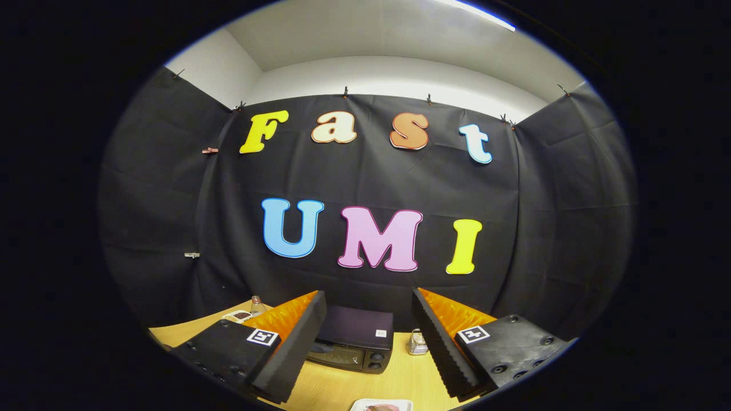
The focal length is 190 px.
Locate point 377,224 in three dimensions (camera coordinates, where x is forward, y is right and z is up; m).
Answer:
(0.814, 0.031, -0.058)

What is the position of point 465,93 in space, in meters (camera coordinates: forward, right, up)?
(0.987, 0.710, 1.033)

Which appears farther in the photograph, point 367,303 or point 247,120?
point 247,120

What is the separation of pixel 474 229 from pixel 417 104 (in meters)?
0.871

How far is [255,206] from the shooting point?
0.846 metres

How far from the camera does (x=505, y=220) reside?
0.791m

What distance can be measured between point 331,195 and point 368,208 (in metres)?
0.183

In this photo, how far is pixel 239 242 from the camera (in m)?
0.822

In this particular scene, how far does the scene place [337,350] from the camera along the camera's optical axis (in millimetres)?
339

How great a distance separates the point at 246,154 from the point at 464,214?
125.8 centimetres

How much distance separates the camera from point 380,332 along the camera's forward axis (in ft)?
1.369

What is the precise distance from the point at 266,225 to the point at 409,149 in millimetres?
826

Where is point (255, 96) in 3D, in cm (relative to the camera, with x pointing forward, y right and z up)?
(101.4, -94.8, 110.5)

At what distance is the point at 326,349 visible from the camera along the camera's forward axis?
0.339 meters

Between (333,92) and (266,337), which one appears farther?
(333,92)

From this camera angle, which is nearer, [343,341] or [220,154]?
[343,341]

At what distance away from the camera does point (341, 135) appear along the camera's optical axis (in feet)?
2.917

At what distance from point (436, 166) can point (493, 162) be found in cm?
37.0

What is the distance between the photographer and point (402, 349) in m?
0.517

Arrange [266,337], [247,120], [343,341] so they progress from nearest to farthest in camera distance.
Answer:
[266,337]
[343,341]
[247,120]

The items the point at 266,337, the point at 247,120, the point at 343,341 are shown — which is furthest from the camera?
the point at 247,120

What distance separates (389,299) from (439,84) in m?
1.623

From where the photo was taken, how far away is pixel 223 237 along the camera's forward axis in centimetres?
83.0
